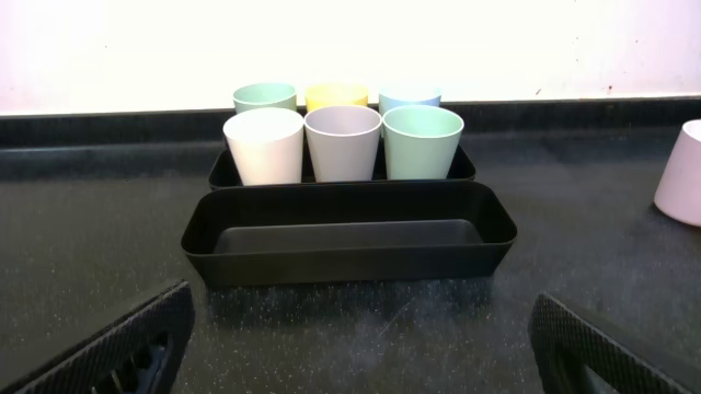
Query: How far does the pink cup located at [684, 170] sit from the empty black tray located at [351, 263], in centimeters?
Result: That's roughly 33.3 cm.
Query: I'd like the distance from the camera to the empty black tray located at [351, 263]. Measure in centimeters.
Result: Somewhere near 27.1 cm.
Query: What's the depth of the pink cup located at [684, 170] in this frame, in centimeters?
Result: 33.4 cm.
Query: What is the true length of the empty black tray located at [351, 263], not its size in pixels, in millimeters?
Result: 266 mm or so.
